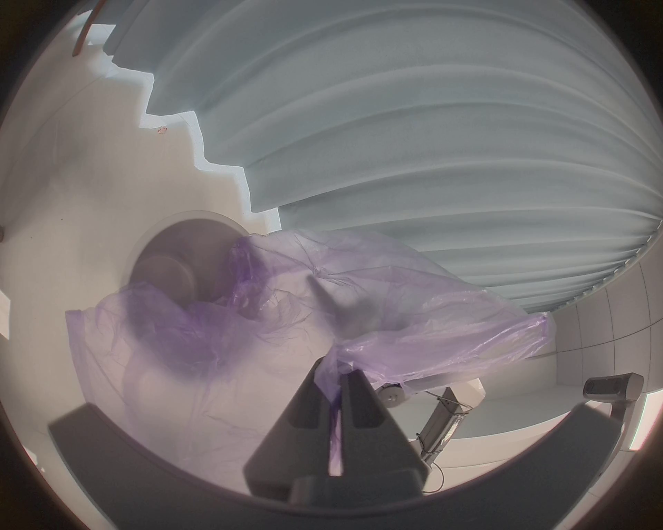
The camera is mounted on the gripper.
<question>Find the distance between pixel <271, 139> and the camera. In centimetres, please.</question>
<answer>Approx. 37.5 cm</answer>
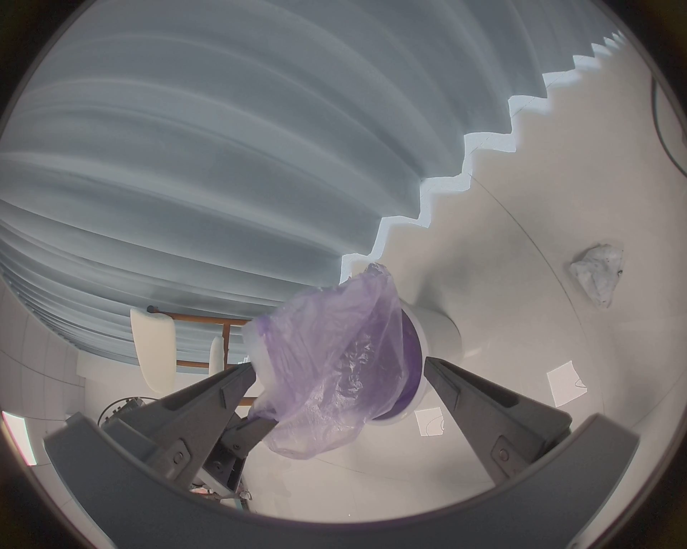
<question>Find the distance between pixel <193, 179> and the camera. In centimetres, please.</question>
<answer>Approx. 30.3 cm</answer>
